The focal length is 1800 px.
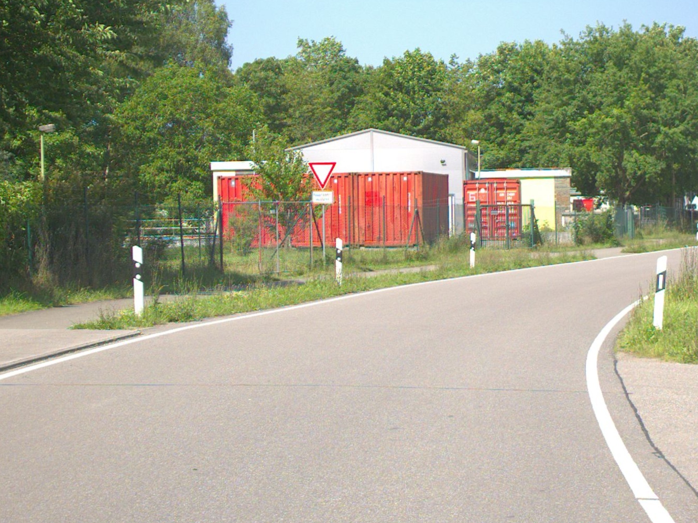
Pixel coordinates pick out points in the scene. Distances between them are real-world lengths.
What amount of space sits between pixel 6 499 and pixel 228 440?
2.82m

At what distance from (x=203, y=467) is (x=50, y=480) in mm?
1037

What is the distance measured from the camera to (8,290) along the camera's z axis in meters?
29.3

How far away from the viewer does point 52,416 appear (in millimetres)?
13384

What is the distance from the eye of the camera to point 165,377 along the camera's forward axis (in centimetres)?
1673

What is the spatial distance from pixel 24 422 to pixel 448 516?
15.4 ft

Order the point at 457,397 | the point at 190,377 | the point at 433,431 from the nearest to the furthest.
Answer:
the point at 433,431, the point at 457,397, the point at 190,377

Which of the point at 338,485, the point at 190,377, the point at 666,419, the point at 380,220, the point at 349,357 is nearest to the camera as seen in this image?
the point at 338,485

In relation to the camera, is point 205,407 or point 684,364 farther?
point 684,364

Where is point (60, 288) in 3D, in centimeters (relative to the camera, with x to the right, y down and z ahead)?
(-503, 47, 3137)

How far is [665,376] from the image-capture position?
59.0 ft

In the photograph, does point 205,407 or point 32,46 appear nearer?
point 205,407

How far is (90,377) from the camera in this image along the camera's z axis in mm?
16629

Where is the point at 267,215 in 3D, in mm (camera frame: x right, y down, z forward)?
(-2342, -1308, 51792)

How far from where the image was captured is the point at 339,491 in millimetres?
9884

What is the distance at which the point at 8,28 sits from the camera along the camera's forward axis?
31.2 meters

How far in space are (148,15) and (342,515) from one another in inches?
979

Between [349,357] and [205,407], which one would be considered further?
[349,357]

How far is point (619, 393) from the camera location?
15.8m

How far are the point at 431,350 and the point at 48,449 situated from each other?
9332 mm

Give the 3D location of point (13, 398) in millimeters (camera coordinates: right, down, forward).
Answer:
(-2749, 1114, 14795)

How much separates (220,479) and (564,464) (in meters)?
2.21

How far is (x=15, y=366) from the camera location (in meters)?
17.0
